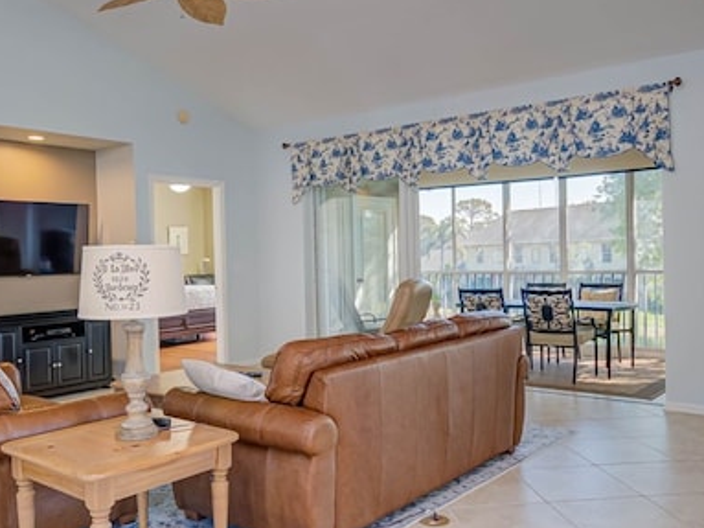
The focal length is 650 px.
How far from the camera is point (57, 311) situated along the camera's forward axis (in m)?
6.05

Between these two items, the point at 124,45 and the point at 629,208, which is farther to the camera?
the point at 629,208

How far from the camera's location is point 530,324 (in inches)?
260

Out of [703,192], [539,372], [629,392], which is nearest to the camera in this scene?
[703,192]

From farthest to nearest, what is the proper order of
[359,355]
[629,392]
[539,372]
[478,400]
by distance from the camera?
[539,372] → [629,392] → [478,400] → [359,355]

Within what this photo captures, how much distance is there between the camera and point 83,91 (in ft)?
19.3

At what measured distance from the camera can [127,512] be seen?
3084 millimetres

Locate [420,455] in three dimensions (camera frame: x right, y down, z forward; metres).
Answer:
(0.33, 0.92, 3.20)

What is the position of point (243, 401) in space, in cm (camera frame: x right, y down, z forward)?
(-48, 60, 287)

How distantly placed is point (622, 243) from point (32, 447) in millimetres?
7810

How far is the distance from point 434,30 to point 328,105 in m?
1.84

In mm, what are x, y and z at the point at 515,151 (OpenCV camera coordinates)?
(1432, -988, 5789)

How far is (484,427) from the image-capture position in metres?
3.75

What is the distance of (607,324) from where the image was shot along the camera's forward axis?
6845 millimetres

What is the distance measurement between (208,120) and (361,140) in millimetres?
1708

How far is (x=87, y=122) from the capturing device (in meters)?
5.92

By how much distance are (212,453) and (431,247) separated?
7492 mm

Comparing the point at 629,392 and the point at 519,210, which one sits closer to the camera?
the point at 629,392

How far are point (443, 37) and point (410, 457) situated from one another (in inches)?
137

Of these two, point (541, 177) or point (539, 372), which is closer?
point (539, 372)

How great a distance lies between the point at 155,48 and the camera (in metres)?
6.11

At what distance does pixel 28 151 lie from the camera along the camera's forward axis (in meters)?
6.23

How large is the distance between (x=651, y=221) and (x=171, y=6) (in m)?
6.32
